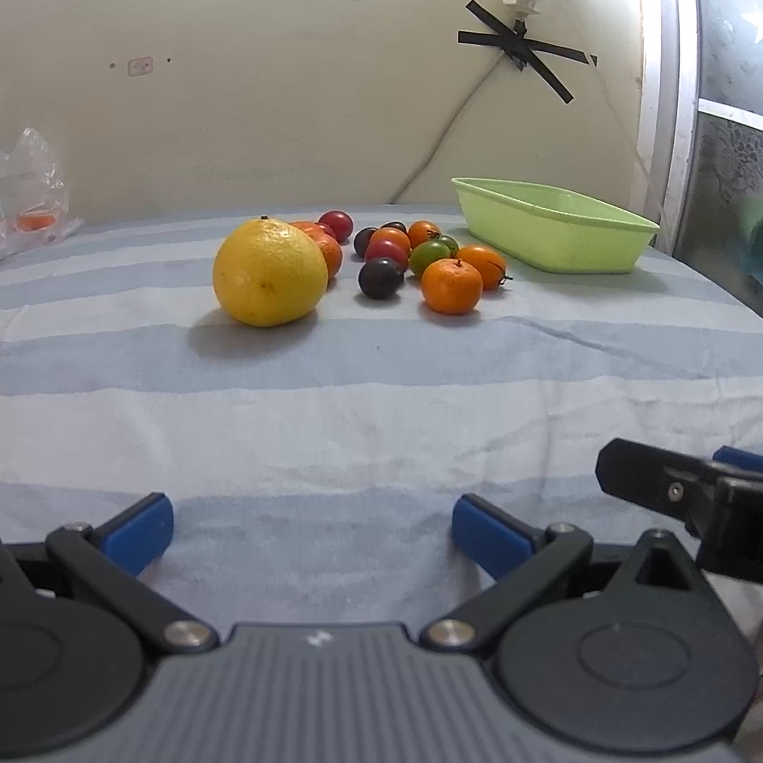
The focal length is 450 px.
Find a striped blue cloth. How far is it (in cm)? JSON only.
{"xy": [315, 450], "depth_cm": 17.7}
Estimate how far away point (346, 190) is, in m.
0.56
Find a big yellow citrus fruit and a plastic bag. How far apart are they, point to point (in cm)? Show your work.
Big yellow citrus fruit: at (269, 275), depth ≈ 22.4 cm
Plastic bag: at (0, 204), depth ≈ 44.7 cm
Offset in the image plane ≈ 45.0 cm
Depth offset = 44.7 - 22.4 = 22.3 cm
Distance = √(offset in the image plane² + depth offset²) = √(45.0² + 22.3²) = 50.2 cm
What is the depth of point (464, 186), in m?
0.37
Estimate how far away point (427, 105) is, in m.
0.49
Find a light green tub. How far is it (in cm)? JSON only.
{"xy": [555, 229], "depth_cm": 29.2}
